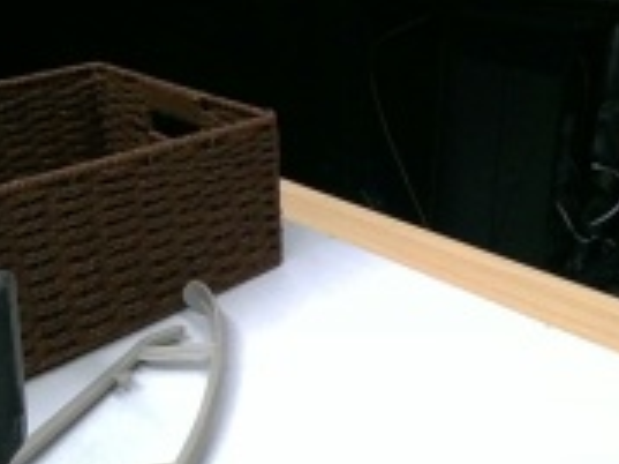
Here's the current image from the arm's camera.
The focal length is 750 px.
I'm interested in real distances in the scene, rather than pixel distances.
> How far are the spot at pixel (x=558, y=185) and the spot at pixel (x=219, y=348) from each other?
126.0 centimeters.
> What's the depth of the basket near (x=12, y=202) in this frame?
42.4 centimeters.
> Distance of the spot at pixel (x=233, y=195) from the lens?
53.5 centimeters.
